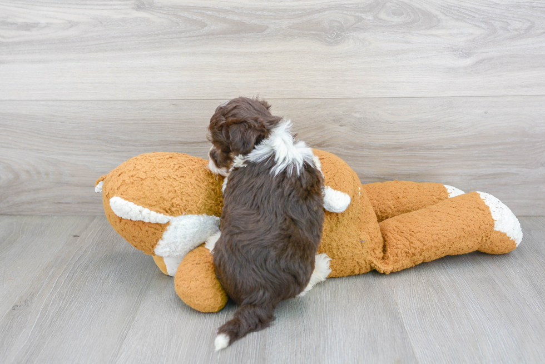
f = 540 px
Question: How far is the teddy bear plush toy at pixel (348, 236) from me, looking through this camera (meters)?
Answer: About 0.773 meters.

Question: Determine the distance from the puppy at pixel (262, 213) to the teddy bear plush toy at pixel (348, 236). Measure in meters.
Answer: About 0.161 meters.

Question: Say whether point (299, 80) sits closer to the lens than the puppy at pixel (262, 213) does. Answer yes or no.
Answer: No.

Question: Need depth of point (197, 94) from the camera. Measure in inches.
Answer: About 35.6 inches.

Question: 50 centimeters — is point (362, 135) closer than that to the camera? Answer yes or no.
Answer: No.

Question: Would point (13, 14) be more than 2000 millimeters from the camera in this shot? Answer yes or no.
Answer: No.

